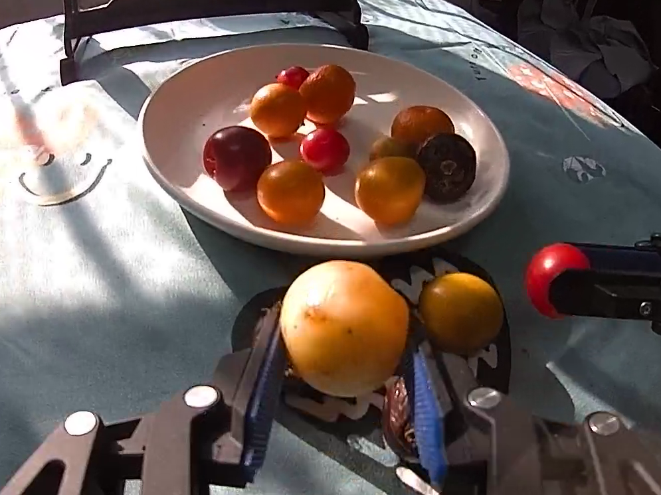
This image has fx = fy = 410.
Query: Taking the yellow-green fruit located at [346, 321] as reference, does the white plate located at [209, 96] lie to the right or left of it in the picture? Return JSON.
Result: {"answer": "left"}
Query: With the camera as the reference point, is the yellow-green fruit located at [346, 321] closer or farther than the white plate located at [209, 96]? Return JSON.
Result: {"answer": "closer"}
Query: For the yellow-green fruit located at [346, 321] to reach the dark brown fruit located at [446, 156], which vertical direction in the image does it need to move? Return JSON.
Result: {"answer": "up"}
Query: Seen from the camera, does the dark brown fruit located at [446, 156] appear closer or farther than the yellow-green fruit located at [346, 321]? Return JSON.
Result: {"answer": "farther"}
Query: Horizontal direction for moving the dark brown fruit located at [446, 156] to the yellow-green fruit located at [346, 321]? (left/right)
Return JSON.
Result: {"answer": "left"}
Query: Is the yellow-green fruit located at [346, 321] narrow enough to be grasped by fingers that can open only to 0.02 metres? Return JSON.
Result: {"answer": false}
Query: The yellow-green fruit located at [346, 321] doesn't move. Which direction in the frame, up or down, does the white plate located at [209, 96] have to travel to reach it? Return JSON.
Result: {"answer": "down"}
